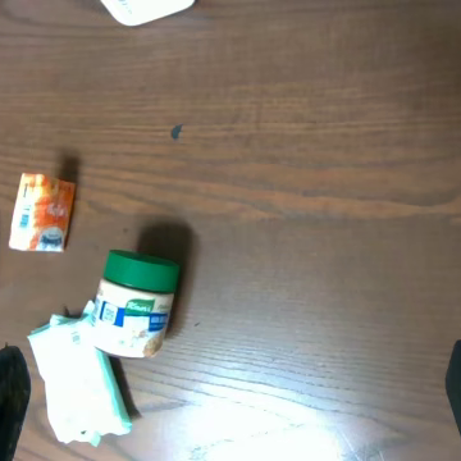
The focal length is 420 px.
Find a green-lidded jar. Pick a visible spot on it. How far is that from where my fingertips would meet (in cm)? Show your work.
Where the fingertips would meet: pixel (229, 381), depth ≈ 9.5 cm
Green-lidded jar: pixel (138, 282), depth ≈ 34.9 cm
Forward = object depth - fingertip depth = 34.9 - 9.5 = 25.4 cm
Right of the fingertips ≈ -7.7 cm
Down from the fingertips ≈ 1.0 cm
Straight-line distance = √(forward² + right² + down²) = √(25.4² + (-7.7)² + 1.0²) = 26.6 cm
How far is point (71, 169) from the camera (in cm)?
45.0
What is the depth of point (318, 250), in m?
0.371
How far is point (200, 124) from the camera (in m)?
0.412
